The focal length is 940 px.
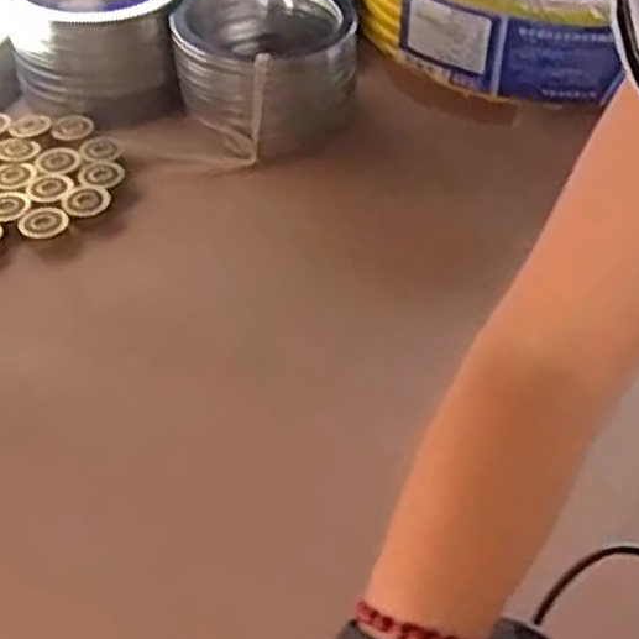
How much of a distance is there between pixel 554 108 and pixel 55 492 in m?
0.546

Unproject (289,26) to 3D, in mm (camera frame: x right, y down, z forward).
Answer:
(-25, -248, 801)

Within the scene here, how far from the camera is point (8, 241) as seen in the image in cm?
69.5

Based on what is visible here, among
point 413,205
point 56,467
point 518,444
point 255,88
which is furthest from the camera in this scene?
point 413,205

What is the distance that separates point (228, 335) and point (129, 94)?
223 mm

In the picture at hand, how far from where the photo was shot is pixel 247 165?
766mm

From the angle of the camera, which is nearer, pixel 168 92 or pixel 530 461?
pixel 530 461

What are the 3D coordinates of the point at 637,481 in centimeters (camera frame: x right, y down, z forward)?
(19.5, 9.9, 56.5)

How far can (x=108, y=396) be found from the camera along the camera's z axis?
0.677 metres

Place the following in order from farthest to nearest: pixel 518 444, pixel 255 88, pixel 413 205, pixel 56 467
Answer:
pixel 413 205, pixel 255 88, pixel 56 467, pixel 518 444

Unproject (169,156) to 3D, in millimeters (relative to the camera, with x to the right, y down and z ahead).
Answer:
(-119, -131, 765)

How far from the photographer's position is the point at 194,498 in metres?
0.725

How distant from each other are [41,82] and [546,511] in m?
0.613

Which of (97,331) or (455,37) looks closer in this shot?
(97,331)

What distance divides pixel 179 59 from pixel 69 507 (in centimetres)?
36.4

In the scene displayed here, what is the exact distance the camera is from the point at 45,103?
0.818 meters

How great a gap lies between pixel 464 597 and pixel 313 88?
48.8 centimetres

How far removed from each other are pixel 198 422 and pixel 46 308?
5.52 inches

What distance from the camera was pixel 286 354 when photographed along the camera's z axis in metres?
0.753

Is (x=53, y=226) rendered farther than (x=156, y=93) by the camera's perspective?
No

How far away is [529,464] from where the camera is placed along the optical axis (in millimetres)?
356

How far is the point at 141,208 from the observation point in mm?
722

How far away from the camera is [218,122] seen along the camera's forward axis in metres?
0.768
